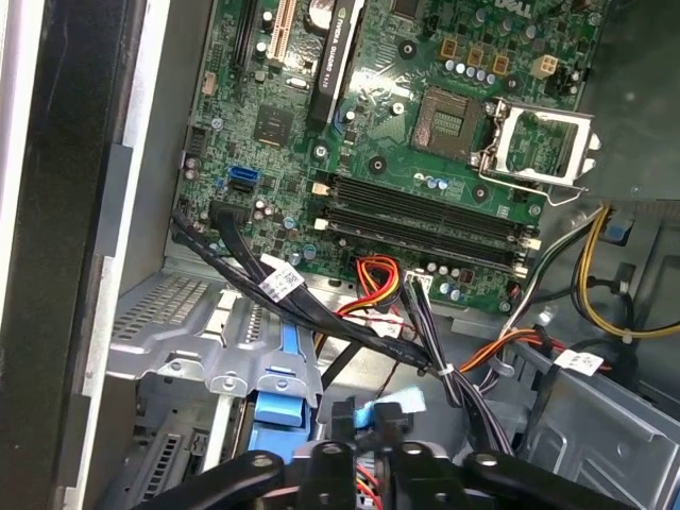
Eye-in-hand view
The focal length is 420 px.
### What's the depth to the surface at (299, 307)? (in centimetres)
21.4 cm

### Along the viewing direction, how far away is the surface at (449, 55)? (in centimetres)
26.6 cm

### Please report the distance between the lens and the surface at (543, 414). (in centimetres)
24.9 cm

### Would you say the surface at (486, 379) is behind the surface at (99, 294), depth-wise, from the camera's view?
yes

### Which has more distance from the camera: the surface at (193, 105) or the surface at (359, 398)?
the surface at (359, 398)

